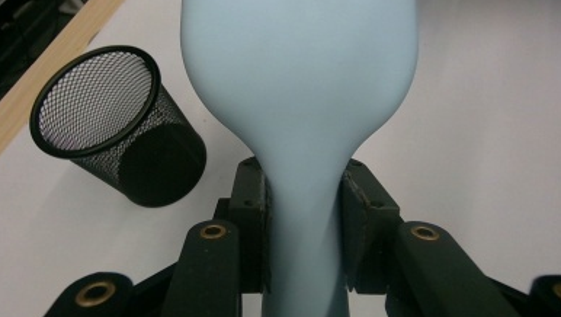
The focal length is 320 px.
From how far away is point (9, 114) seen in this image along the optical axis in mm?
382

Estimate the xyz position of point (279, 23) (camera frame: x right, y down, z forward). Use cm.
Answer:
(0.0, -3.0, 7.2)

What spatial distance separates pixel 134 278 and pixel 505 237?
0.272 m

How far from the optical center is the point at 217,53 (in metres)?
0.074

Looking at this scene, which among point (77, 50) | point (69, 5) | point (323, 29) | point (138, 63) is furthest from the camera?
point (69, 5)

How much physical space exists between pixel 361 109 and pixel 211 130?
235 millimetres

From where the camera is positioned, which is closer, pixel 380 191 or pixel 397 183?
pixel 380 191

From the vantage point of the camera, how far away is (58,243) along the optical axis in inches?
10.47

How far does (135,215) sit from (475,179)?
275mm

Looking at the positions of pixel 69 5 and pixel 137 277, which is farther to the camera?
pixel 69 5

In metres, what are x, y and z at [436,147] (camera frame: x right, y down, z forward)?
(0.125, -0.009, 0.256)

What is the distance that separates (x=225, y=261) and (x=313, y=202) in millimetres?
31

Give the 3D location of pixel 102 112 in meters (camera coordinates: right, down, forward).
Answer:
(-0.143, -0.037, 0.248)

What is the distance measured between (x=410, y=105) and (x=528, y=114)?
0.292 feet

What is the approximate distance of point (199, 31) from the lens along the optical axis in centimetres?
7.4

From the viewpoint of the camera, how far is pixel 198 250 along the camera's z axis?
0.210 ft

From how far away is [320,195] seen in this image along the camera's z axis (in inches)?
3.33

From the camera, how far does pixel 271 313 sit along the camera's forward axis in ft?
0.289

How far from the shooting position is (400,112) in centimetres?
27.6

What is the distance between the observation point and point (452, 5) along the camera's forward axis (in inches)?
12.68

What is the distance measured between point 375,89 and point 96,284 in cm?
7.3

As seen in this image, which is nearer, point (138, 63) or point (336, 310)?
point (336, 310)

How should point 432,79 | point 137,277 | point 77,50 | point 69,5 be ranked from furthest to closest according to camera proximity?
1. point 69,5
2. point 77,50
3. point 432,79
4. point 137,277
